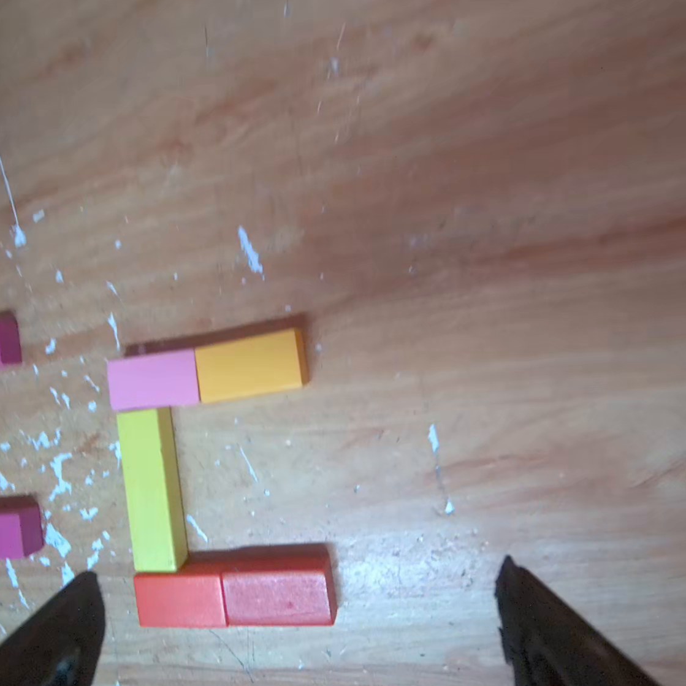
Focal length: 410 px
(1) If the end effector wanted to touch the red block at (180, 599), how should it shift along each of its own axes? Report lengths in inches.
Solution: left by 2.8 inches / down by 5.4 inches / forward by 3.7 inches
(2) How far left/right must the TCP travel to sit in line with the pink block at (156, 379)? Report lengths in inches.
Solution: left by 3.5 inches
(3) Figure out the distance from the fingertips to the yellow block at (143, 428). Report lengths in inches.
Solution: 7.2 inches
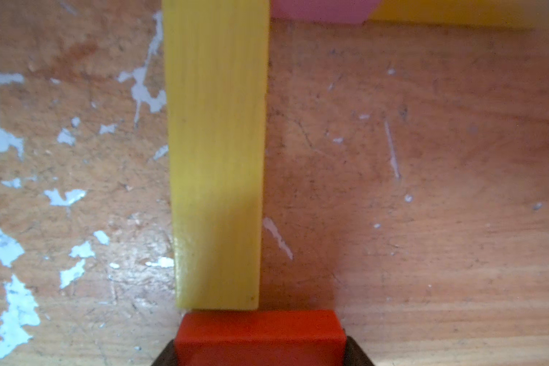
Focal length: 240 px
(4) If the end effector wanted to touch the yellow block at (217, 32), how should it shift along each of its own axes? Report lengths in inches.
Solution: left by 0.5 inches / up by 3.9 inches / forward by 0.8 inches
(5) How far left/right must the TCP travel to sit in line with the small red rectangular block at (251, 357)? Report lengths in inches.
Solution: left by 0.2 inches
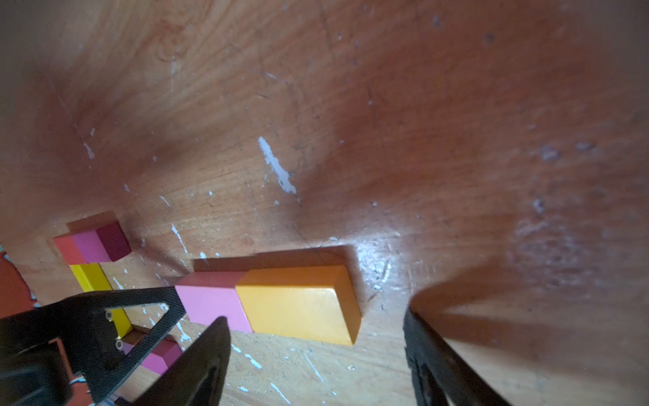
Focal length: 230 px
(6) If the end effector wanted to touch the yellow block at (298, 302), how should it shift along each of its own axes? Report lengths in inches.
Solution: left by 0.4 inches / up by 0.1 inches / forward by 0.4 inches
(7) How far left/right must the TCP travel to sit in line with the adjoining pink block at (206, 291)? Report lengths in inches.
Solution: left by 2.6 inches
